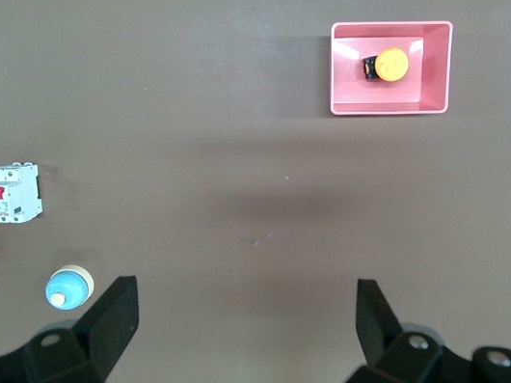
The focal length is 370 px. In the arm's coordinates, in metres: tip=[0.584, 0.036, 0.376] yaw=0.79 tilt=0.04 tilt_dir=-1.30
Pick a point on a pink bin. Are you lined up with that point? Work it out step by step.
Pink bin: pixel (342, 66)
Where the gripper would land: (270, 155)
Gap right in the image ≈ 0.101 m
Gap up in the image ≈ 0.124 m
Image right, in the arm's axes = (cos(yaw), sin(yaw)) = (cos(0.79), sin(0.79)) = (0.704, 0.710)
Image up, in the arm's axes = (-sin(yaw), cos(yaw)) = (-0.710, 0.704)
Move = gap right * image right + gap up * image up = 0.101 * (0.704, 0.710) + 0.124 * (-0.710, 0.704) = (-0.017, 0.159) m
Goal = tip + move = (0.584, 0.036) + (-0.017, 0.159) = (0.567, 0.195) m
Distance to move = sqrt((-0.017)^2 + 0.159^2) = 0.160 m
Lined up (within 0.02 m)? 0.160 >= 0.02, so no
